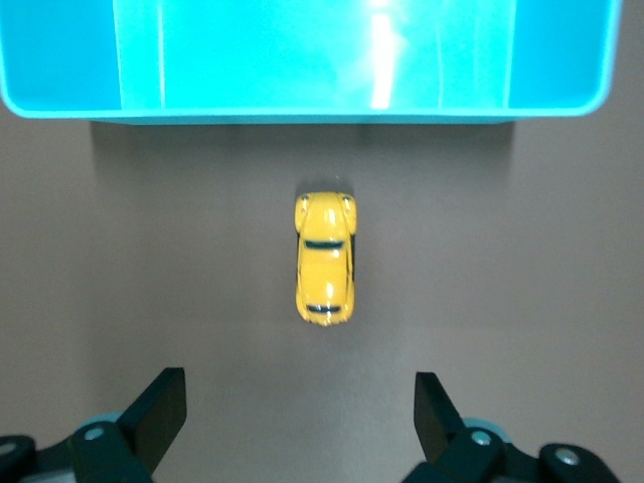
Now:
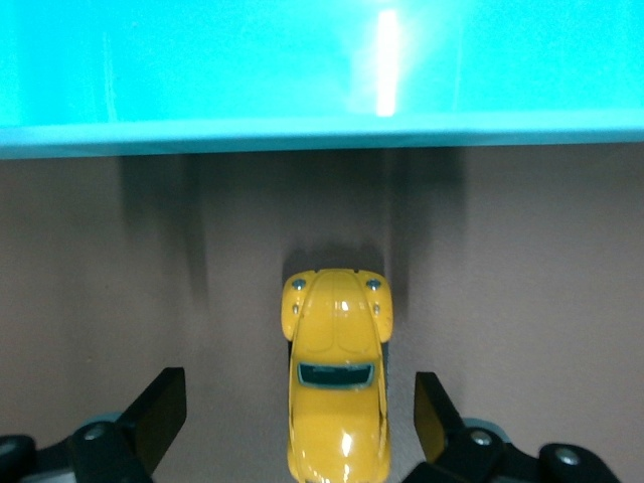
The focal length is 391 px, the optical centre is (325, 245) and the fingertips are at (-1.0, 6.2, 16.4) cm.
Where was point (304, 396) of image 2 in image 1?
[307, 255]
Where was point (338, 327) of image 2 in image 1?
[326, 221]
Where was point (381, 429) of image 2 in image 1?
[348, 277]
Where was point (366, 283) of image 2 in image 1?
[342, 198]
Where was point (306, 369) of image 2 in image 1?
[308, 243]
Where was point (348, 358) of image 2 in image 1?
[331, 237]
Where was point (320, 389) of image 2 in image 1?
[315, 251]
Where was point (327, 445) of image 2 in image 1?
[318, 280]
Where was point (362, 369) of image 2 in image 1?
[339, 243]
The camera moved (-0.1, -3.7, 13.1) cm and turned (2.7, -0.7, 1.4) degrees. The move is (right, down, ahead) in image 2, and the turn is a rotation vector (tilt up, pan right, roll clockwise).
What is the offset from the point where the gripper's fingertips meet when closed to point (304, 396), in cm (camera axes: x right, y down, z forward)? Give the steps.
In image 1: (307, 255)
Lens distortion: small
Without the rotation = (307, 255) rotated by (-2.7, 0.7, -1.4) degrees = (312, 274)
Parallax in y = 274 - 396 = -122 px
Pixels from centre = 274 - 245 = 29 px
Depth = (focal length * move down - pixels from centre * move ahead) / parallax = (391 * (-3.7) - 29 * 13.1) / (-122) = (-1446.7 - 379.9) / (-122) = -1826.6 / (-122) = 15.0 cm
Right of the camera = (x - centre x) * depth / focal length = (304 - 325) * 15.0 / 391 = -0.8 cm
Down from the camera = (y - centre y) * depth / focal length = (396 - 245) * 15.0 / 391 = 5.8 cm
From the fingertips = (right, down, depth) - fingertips = (-0.8, 5.8, 15.0) - (-1.0, 6.2, 16.4) = (0.2, -0.4, -1.4) cm
Between the fingers? yes
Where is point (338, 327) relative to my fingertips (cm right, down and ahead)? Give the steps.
In image 1: (326, 221)
Lens distortion: small
Without the rotation = (326, 221) rotated by (-2.7, 0.7, -1.4) degrees = (330, 239)
Parallax in y = 239 - 327 = -88 px
Pixels from centre = 239 - 245 = -6 px
Depth = (focal length * move down - pixels from centre * move ahead) / parallax = (391 * (-3.7) - (-6) * 13.1) / (-88) = (-1446.7 - (-78.6)) / (-88) = -1368.1 / (-88) = 15.5 cm
Right of the camera = (x - centre x) * depth / focal length = (338 - 325) * 15.5 / 391 = 0.5 cm
Down from the camera = (y - centre y) * depth / focal length = (327 - 245) * 15.5 / 391 = 3.3 cm
From the fingertips = (right, down, depth) - fingertips = (0.5, 3.3, 15.5) - (-1.0, 6.2, 16.4) = (1.5, -2.9, -0.9) cm
Between the fingers? no
